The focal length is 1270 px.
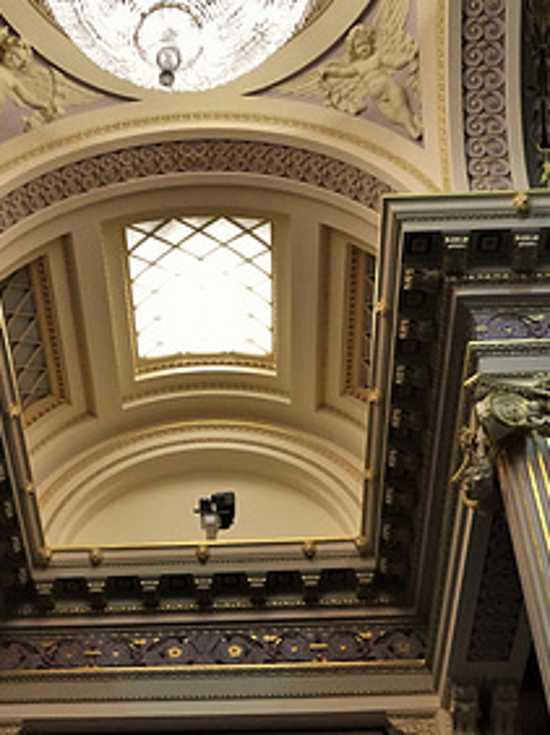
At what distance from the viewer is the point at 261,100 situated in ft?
31.8

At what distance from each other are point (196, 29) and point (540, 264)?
3.02 metres

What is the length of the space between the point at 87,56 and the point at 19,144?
804mm

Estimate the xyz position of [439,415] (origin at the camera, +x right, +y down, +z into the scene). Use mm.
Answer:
(1031, 311, 8110)

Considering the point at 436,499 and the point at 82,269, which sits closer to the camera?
the point at 436,499

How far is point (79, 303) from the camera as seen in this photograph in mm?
10640

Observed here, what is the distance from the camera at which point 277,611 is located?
9592 millimetres

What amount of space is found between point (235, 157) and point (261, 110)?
404mm

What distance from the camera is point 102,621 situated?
955 cm

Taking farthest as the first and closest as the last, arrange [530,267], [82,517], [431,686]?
[82,517], [431,686], [530,267]

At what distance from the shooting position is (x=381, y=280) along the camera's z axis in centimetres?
815

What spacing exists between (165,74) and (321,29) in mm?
1413

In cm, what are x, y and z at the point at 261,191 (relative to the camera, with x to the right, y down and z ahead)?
(-11, -136, 1008)

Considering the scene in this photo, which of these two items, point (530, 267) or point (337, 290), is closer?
point (530, 267)

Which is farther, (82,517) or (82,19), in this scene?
(82,517)

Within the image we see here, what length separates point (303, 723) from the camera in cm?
903

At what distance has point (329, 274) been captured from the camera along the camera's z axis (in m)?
10.6

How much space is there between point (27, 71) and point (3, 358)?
2.40 m

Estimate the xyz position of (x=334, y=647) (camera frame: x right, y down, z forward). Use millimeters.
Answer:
(451, 2099, 9424)

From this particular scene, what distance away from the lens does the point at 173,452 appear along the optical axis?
11.5m

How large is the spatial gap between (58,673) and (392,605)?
2.56 m

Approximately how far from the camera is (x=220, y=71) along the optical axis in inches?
362

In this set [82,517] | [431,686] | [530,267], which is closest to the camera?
[530,267]
